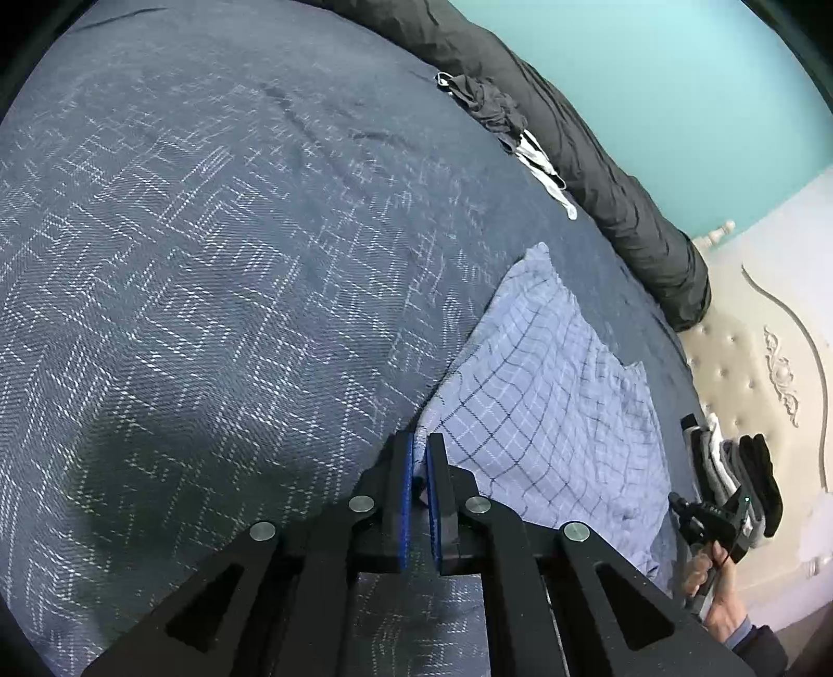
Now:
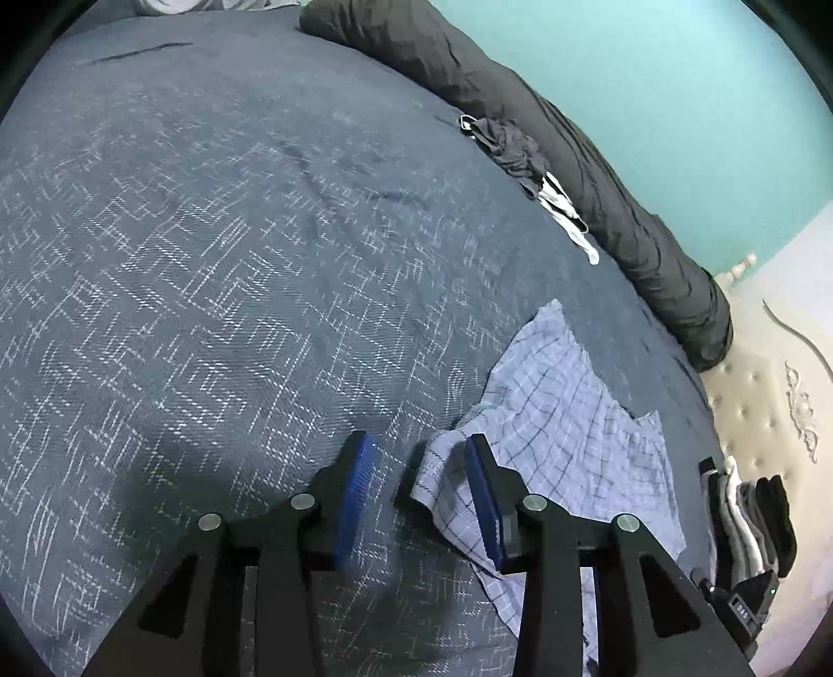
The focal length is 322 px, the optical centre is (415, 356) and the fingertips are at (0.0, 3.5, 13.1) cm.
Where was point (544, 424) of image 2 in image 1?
[542, 359]
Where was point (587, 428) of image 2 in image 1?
[580, 370]
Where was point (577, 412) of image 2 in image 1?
[570, 352]
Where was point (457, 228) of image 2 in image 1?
[441, 169]
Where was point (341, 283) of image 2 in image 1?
[329, 208]
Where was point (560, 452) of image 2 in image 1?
[560, 390]
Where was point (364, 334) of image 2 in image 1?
[356, 257]
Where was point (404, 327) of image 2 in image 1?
[397, 252]
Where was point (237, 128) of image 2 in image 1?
[216, 73]
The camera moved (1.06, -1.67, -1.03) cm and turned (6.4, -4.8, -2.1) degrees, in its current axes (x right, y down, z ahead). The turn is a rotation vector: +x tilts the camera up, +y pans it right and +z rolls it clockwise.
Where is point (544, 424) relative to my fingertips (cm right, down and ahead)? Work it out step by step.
Match in image 1: (542, 359)
Lens distortion: too large to triangulate
Estimated depth ≈ 18.6 cm
Right of the camera ≈ 8.1 cm
Down from the camera ≈ 4.2 cm
From the fingertips = (right, down, depth) − fingertips = (8.1, 4.2, 18.6) − (0.0, 3.5, 13.1) = (8.1, 0.7, 5.5) cm
Between the fingers? no
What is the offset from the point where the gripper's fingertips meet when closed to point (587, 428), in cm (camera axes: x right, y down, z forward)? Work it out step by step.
Match in image 1: (580, 370)
Lens distortion: too large to triangulate
Estimated depth ≈ 21.8 cm
Right of the camera ≈ 13.2 cm
Down from the camera ≈ 5.5 cm
From the fingertips = (right, down, depth) − fingertips = (13.2, 5.5, 21.8) − (0.0, 3.5, 13.1) = (13.2, 2.0, 8.7) cm
Between the fingers? no
